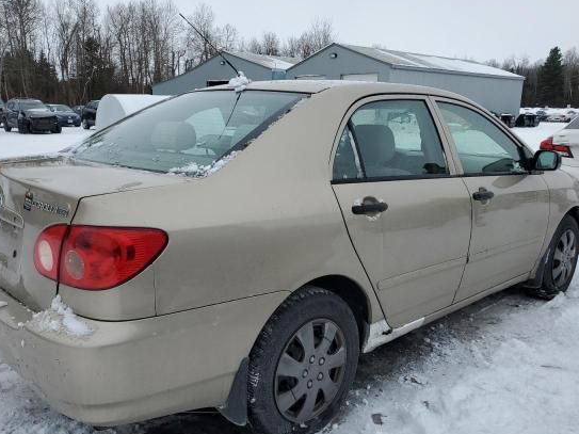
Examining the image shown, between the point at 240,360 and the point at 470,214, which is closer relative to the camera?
the point at 240,360

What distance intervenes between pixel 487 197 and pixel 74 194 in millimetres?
2389

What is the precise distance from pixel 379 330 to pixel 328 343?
38cm

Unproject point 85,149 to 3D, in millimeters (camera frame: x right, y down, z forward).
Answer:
(-1090, -359, 2883)

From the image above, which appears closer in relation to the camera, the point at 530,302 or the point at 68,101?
the point at 530,302

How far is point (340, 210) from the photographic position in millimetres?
2402

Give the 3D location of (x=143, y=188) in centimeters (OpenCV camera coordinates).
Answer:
(-53, -10, 196)

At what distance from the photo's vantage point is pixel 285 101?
264cm

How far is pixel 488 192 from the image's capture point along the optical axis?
3288 mm

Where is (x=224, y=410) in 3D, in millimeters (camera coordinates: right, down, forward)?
(-265, 785, 2177)

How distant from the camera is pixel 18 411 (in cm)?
261

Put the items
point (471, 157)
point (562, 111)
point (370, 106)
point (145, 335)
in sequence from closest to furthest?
point (145, 335) < point (370, 106) < point (471, 157) < point (562, 111)

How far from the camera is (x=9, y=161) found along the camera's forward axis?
256 cm

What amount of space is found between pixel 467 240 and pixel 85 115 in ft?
94.9

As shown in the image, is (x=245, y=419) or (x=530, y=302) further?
(x=530, y=302)

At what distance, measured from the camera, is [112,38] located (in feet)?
213

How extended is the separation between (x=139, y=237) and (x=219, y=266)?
315mm

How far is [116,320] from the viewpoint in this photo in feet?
5.85

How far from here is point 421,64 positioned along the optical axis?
32.1 m

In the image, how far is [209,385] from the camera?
2049mm

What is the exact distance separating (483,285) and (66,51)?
67620 mm

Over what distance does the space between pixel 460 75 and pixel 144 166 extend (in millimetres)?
34173

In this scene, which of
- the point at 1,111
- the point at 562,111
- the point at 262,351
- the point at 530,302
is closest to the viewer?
the point at 262,351
